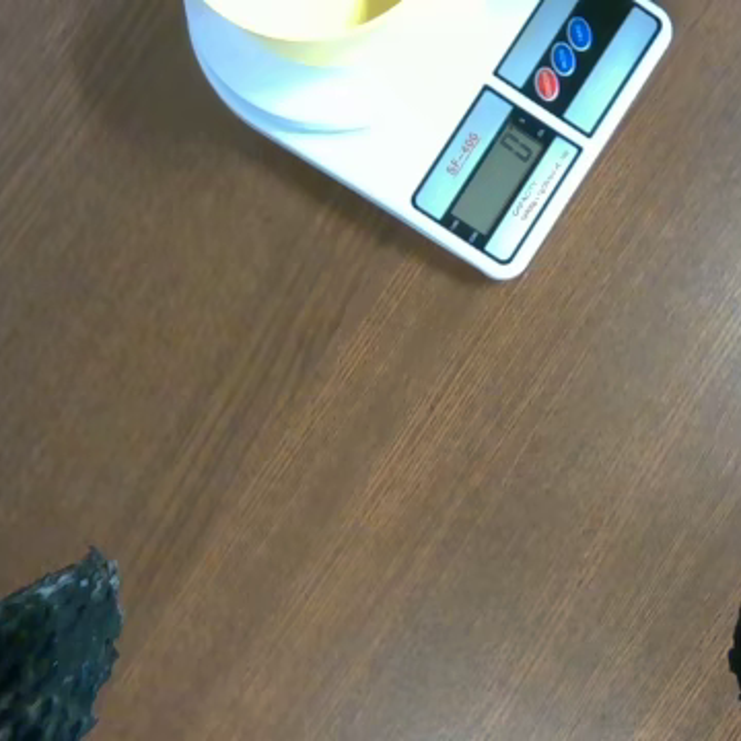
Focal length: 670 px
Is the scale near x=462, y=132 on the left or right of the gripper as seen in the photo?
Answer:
right
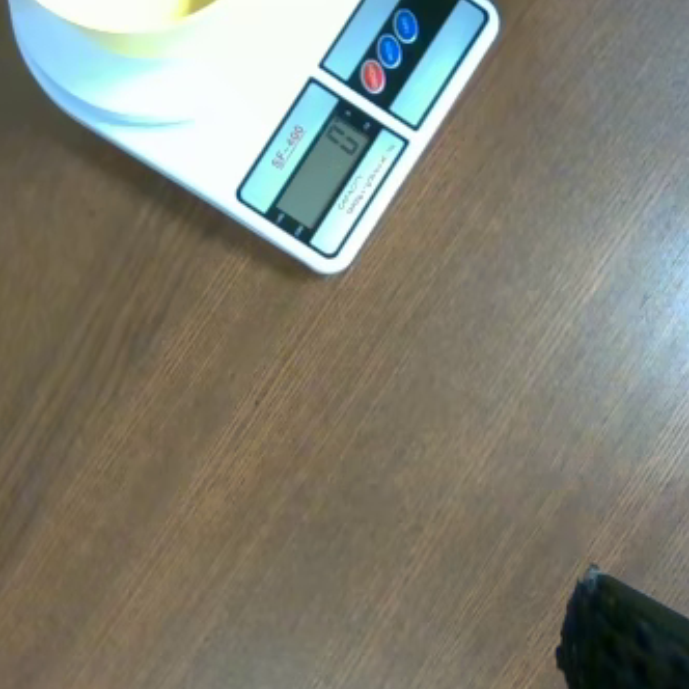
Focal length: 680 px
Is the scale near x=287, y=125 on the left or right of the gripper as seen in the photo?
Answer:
right
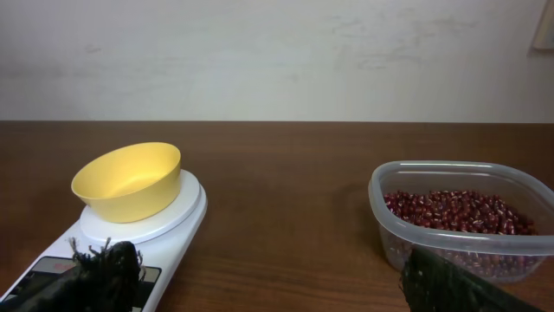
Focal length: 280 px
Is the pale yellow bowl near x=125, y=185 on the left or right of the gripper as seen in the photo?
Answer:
left
